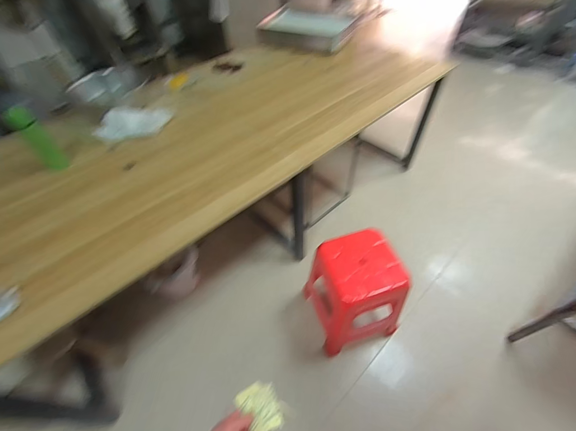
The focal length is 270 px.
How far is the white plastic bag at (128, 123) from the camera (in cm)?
126.5
